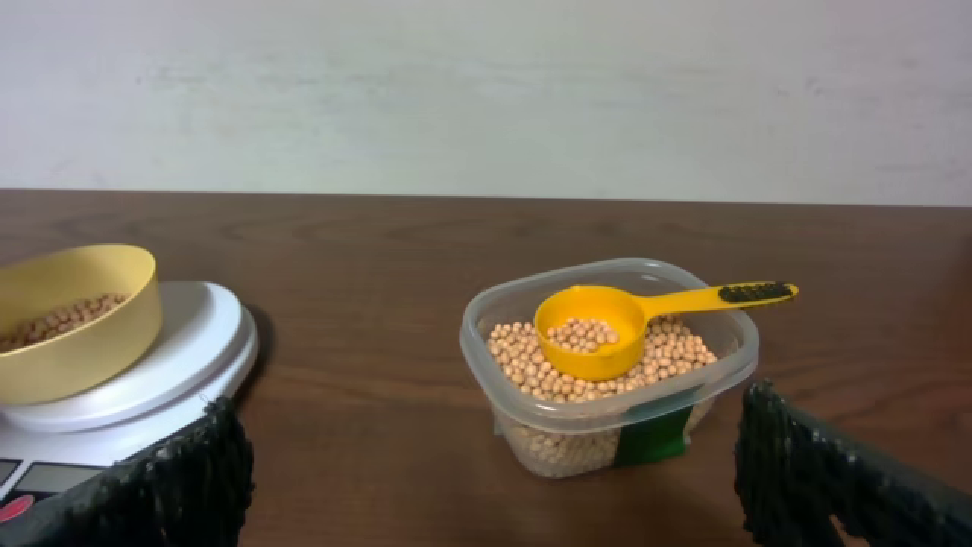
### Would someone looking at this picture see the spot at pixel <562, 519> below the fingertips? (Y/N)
Y.

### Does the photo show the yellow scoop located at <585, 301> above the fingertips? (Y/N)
Y.

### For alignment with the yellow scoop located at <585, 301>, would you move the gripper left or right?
From what I can see, right.

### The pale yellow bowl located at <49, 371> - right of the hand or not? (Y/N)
N

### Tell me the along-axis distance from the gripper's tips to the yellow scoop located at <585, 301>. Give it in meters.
The yellow scoop located at <585, 301>: 0.204 meters.

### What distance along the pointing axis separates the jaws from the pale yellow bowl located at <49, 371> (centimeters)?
14.0 centimeters or so.

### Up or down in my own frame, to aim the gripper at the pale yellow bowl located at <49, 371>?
It's down.

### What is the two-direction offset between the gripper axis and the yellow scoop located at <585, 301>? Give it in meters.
Go 0.064 meters right and 0.076 meters down.

